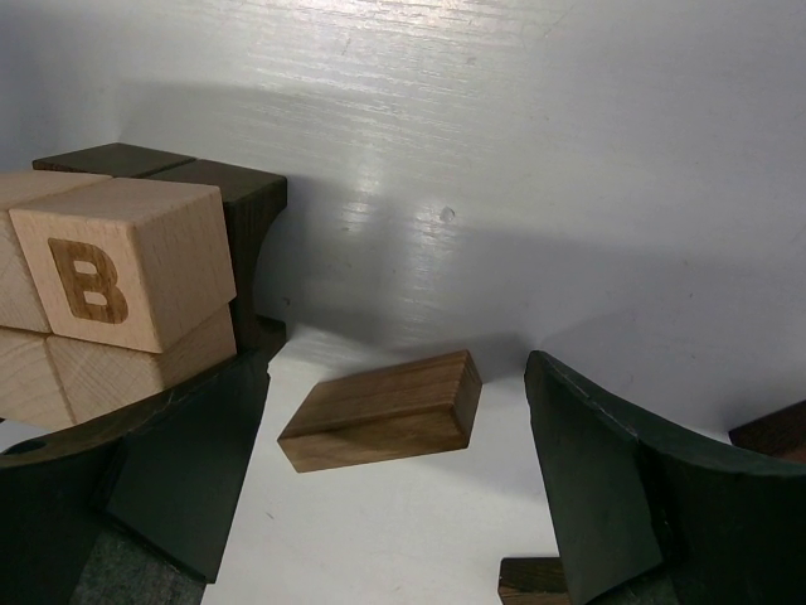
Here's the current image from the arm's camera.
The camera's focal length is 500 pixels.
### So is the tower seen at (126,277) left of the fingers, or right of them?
Left.

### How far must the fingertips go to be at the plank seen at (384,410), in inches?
0.6 in.

